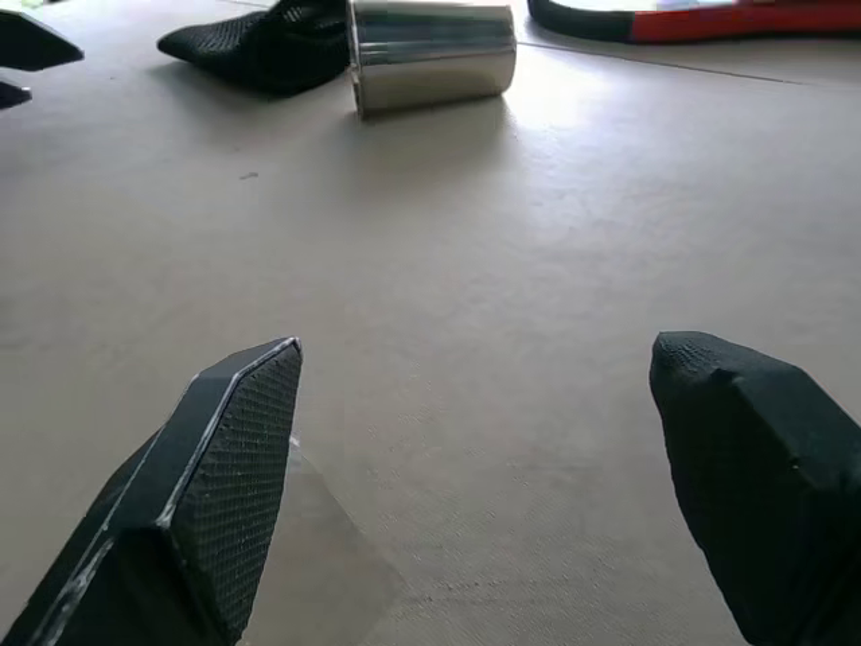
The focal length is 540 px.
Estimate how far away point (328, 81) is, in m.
0.309
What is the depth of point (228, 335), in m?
0.158
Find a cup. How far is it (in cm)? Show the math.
Pixel: (431, 54)
Endpoints: (349, 59), (516, 51)
Span in pixels = √((516 − 349)² + (59 − 51)²) = 167 px
Real span ≈ 7.9 cm
Depth = focal length × real span / span in pixels = 540 × 7.9 / 167 = 25.5 cm
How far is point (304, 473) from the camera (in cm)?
12.1
